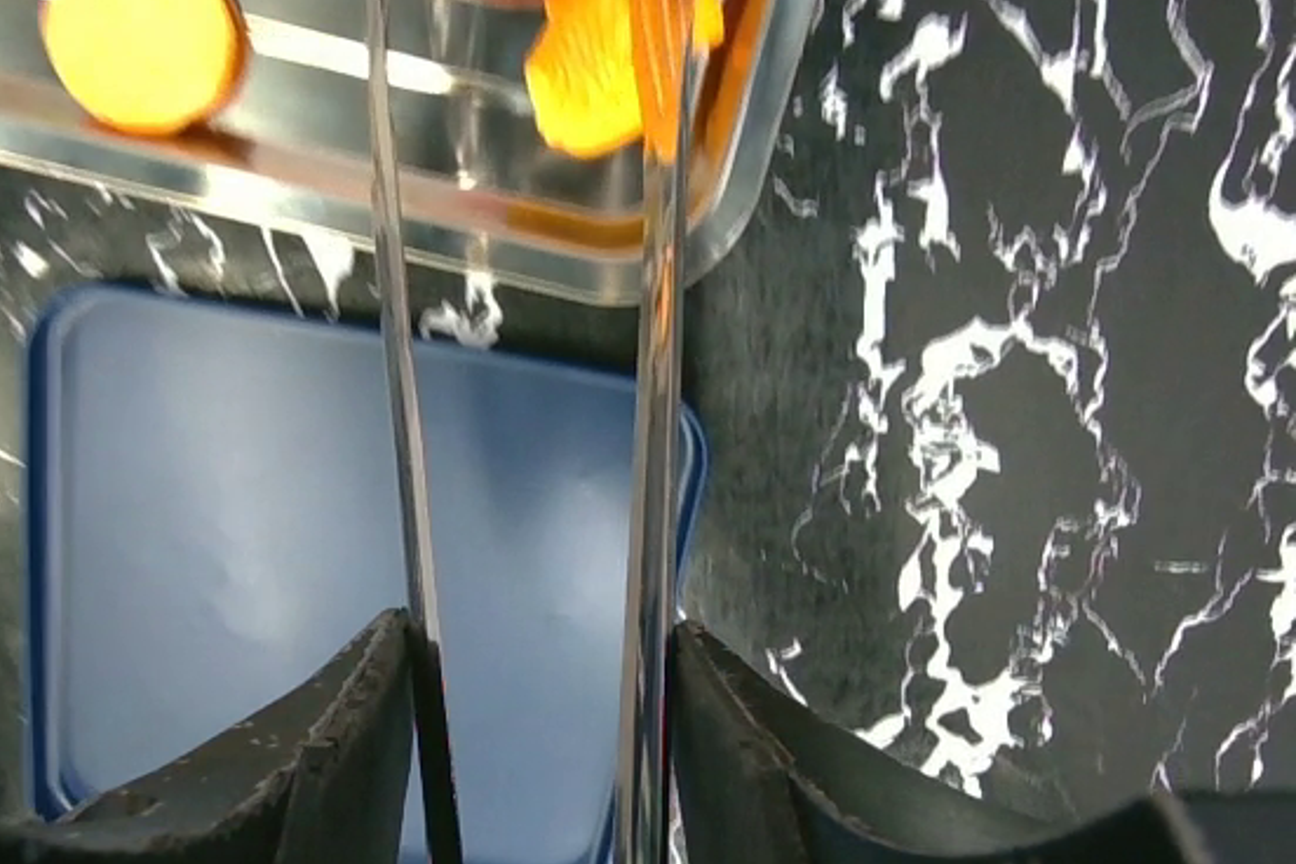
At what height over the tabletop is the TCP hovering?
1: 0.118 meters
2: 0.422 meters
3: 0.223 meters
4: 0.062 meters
1
